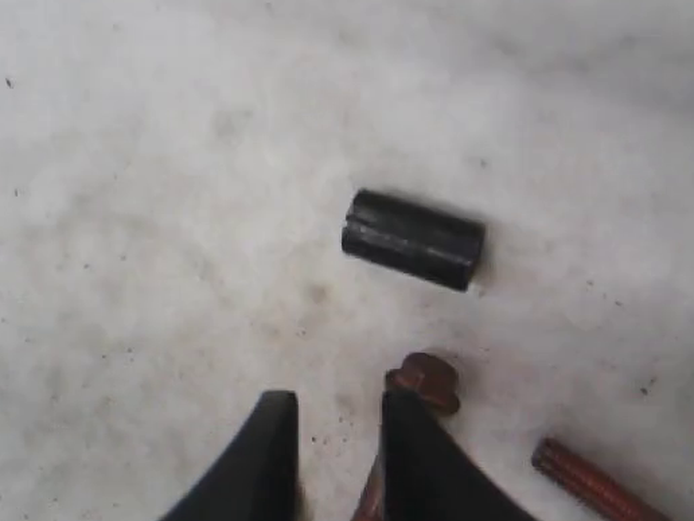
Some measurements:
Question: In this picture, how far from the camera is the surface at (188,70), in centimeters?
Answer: 19.0 centimeters.

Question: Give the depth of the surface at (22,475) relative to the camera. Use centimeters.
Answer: 22.0 centimeters from the camera.

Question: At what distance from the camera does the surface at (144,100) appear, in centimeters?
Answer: Looks like 19.5 centimeters.

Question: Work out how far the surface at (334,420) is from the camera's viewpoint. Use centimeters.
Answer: Around 18.8 centimeters.

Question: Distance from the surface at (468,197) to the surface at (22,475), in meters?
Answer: Best guess: 0.172 meters.

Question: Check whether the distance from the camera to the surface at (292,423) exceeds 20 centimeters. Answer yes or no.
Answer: No

